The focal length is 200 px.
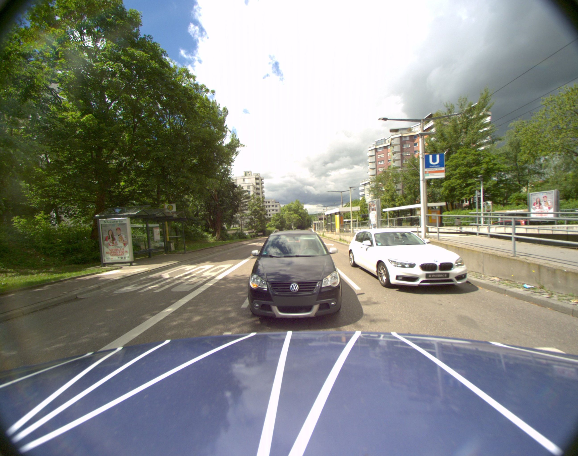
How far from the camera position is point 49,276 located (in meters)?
8.73

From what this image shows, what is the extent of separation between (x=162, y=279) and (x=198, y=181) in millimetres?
8913

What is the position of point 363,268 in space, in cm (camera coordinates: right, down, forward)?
(228, 119, 630)

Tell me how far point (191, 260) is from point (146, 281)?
375 centimetres

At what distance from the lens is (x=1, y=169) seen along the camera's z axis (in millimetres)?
5538

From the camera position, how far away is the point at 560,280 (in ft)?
12.1

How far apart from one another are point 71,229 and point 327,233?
2805cm

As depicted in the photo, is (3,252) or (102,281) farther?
(3,252)

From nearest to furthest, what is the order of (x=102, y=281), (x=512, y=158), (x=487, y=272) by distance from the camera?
1. (x=487, y=272)
2. (x=102, y=281)
3. (x=512, y=158)

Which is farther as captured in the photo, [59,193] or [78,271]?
[59,193]

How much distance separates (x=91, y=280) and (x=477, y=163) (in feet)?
172

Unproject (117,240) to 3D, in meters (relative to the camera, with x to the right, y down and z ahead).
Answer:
(-7.77, 0.47, 9.11)

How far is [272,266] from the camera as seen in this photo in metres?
3.93

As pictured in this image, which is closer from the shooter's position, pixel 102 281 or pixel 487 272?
pixel 487 272

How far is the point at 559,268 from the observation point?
4.14 m

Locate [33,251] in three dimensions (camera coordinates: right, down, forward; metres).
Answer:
(-13.49, 1.13, 10.67)

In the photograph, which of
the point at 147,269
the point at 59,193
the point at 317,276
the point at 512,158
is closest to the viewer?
the point at 317,276

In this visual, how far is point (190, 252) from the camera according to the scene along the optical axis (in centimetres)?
1513

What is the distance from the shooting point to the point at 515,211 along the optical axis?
863 inches

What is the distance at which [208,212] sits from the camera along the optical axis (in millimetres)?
29959

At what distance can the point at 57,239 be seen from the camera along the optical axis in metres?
11.1

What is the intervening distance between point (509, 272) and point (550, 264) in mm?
747

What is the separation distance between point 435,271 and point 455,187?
45.2 metres
